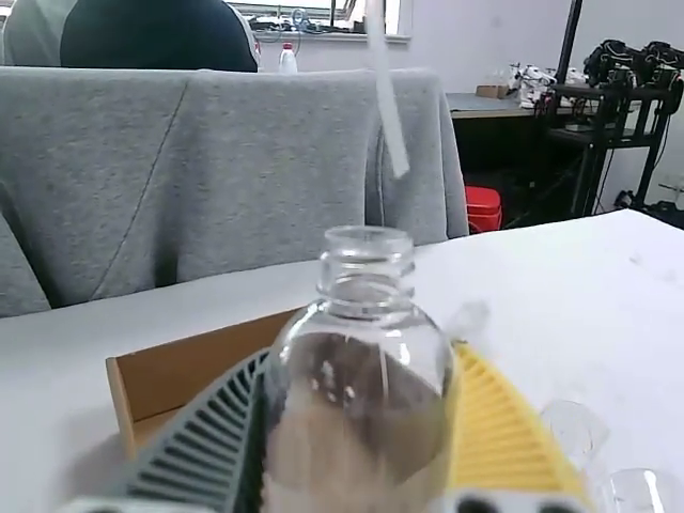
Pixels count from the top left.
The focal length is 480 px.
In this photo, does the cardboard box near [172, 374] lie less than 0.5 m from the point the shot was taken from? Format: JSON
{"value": true}
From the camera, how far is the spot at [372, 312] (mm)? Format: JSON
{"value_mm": 101}
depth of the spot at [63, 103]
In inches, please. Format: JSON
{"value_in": 14.2}
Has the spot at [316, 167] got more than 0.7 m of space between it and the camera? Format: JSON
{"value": false}
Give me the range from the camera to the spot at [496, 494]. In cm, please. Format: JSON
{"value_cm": 7.2}
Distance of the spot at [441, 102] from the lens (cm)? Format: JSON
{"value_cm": 51.5}
